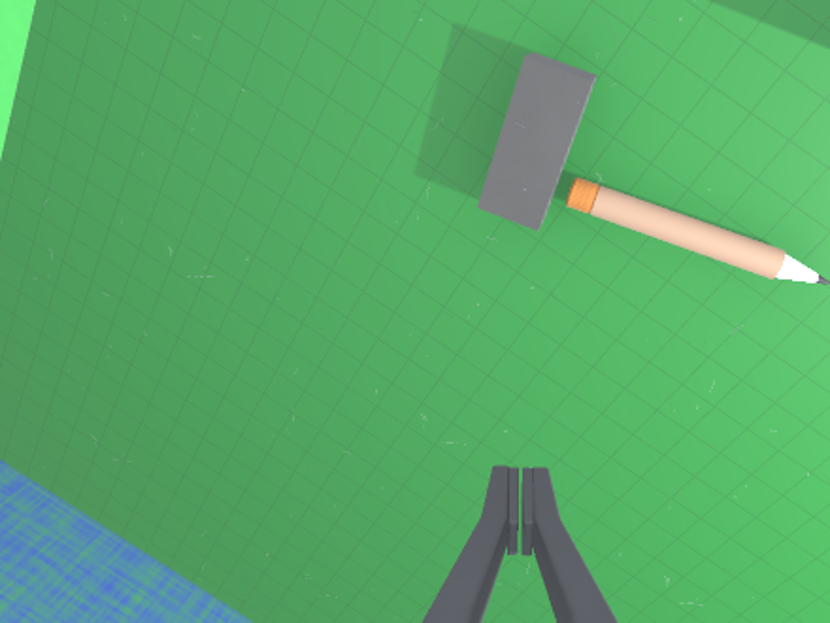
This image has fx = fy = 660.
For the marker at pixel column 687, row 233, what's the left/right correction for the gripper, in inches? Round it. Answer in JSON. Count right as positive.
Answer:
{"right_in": 3}
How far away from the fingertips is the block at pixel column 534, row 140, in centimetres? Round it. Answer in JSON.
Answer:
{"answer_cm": 15}
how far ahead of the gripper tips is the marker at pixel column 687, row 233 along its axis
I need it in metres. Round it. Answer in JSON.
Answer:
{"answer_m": 0.13}
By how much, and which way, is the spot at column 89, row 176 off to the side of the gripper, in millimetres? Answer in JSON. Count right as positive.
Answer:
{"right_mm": -232}
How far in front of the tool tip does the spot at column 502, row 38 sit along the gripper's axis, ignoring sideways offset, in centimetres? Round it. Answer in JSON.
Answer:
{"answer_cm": 16}
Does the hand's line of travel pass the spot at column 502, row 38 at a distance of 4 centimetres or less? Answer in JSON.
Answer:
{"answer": false}
